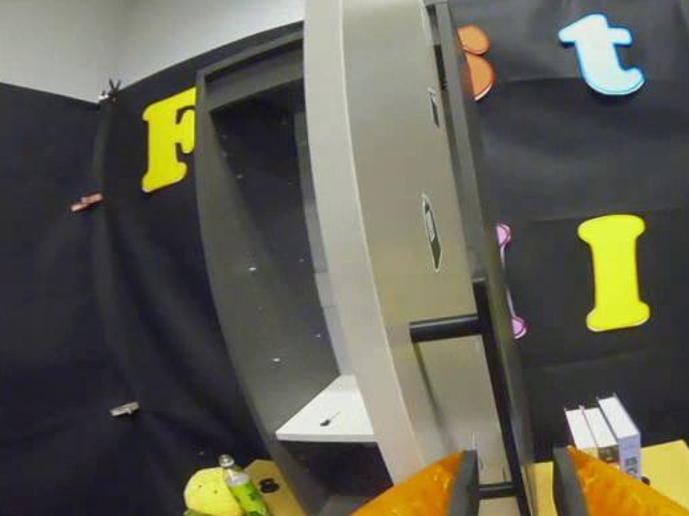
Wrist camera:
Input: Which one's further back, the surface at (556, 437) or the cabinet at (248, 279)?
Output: surface at (556, 437)
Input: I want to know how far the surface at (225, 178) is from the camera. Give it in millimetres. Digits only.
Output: 655
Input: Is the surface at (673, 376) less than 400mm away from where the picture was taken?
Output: no
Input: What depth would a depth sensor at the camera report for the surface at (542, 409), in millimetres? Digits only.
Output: 924
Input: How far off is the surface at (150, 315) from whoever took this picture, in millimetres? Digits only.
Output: 1183
